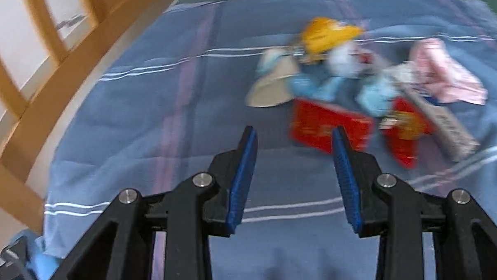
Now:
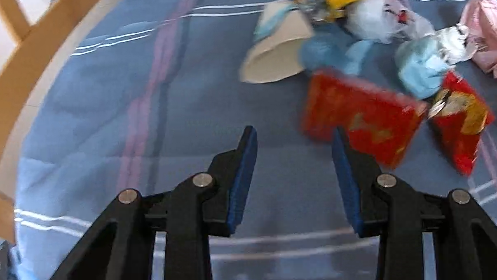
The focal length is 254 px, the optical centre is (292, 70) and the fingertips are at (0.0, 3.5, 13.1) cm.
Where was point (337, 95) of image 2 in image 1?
[315, 115]
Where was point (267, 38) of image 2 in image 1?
[267, 75]
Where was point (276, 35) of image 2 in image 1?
[273, 73]
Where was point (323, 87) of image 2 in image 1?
[306, 110]
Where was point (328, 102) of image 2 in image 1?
[309, 120]
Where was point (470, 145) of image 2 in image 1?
[410, 148]
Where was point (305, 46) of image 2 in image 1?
[294, 81]
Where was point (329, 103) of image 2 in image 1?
[310, 121]
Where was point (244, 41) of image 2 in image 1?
[249, 76]
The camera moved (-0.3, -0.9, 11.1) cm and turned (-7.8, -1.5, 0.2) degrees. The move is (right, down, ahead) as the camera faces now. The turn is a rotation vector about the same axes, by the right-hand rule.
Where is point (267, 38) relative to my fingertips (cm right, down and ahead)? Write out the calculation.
In image 1: (267, 75)
Lens distortion: small
With the camera's turn undone = (267, 75) rotated by (7.8, 1.5, -0.2) degrees = (274, 40)
Parallax in x = 274 - 267 = 7 px, too small to triangulate
Estimated depth: about 26.5 cm
Right of the camera = (x - centre x) * depth / focal length = (267 - 292) * 26.5 / 254 = -2.6 cm
Down from the camera = (y - centre y) * depth / focal length = (38 - 70) * 26.5 / 254 = -3.3 cm
Offset = (right, down, depth) - fingertips = (-2.6, -3.3, 26.5) - (0.0, 3.5, 13.1) = (-2.6, -6.8, 13.4) cm
Is that point where the fingertips would close? no
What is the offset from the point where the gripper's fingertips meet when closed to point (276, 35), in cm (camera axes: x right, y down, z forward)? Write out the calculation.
In image 1: (273, 73)
Lens distortion: small
With the camera's turn undone = (273, 73) rotated by (7.8, 1.5, -0.2) degrees = (280, 38)
Parallax in x = 280 - 276 = 4 px, too small to triangulate
Estimated depth: about 25.4 cm
Right of the camera = (x - centre x) * depth / focal length = (276 - 292) * 25.4 / 254 = -1.6 cm
Down from the camera = (y - centre y) * depth / focal length = (35 - 70) * 25.4 / 254 = -3.5 cm
Offset = (right, down, depth) - fingertips = (-1.6, -3.5, 25.4) - (0.0, 3.5, 13.1) = (-1.6, -7.0, 12.3) cm
Is that point where the fingertips would close? no
